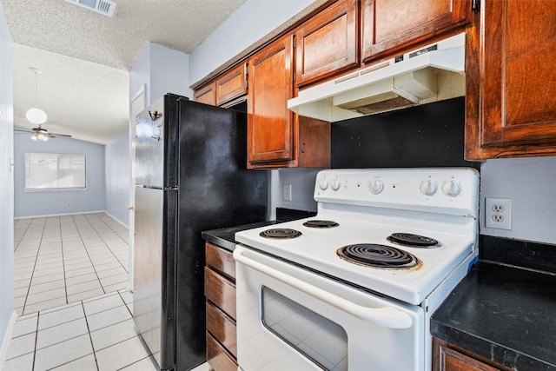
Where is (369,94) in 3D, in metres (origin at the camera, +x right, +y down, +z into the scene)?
(0.40, -0.39, 1.13)

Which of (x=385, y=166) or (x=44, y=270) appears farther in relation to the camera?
(x=44, y=270)

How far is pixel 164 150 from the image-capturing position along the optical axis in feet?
4.94

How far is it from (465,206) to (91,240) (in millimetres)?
5912

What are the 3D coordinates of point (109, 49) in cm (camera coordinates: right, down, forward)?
(-158, -128, 246)

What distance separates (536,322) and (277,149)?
4.01ft

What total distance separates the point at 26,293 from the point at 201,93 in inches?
107

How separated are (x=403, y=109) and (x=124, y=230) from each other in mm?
6310

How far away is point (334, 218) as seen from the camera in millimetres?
1475

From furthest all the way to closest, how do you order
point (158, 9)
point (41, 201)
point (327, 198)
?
point (41, 201), point (158, 9), point (327, 198)

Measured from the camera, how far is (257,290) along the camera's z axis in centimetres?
106

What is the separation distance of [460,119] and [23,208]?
1035cm

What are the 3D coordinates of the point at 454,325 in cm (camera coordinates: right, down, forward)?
(42, 33, 62)

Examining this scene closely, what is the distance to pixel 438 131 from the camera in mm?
1202

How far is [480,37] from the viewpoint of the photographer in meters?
0.81

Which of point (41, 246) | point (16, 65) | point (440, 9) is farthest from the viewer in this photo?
point (41, 246)

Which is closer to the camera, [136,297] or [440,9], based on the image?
[440,9]

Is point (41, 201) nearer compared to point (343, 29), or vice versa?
point (343, 29)

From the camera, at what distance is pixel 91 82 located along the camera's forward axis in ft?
11.6

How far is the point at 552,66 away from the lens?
0.68 meters

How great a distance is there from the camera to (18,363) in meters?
1.68

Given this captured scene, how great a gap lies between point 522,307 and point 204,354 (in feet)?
5.42

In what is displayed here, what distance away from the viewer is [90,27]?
212cm
